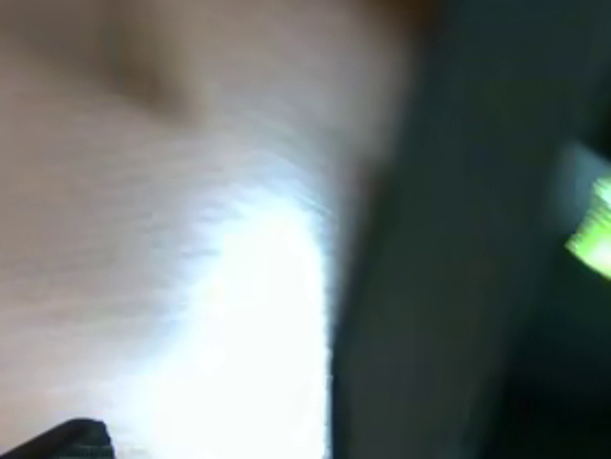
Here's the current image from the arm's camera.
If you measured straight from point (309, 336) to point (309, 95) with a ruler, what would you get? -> about 5.5cm
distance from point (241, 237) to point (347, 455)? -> about 6.3cm
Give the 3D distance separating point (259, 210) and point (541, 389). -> about 8.1cm
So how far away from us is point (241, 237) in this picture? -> about 15.7cm
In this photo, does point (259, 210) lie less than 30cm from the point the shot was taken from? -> yes
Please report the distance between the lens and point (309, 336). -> about 16.5cm
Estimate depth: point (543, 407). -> about 17.1cm
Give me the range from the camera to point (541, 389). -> about 16.9cm
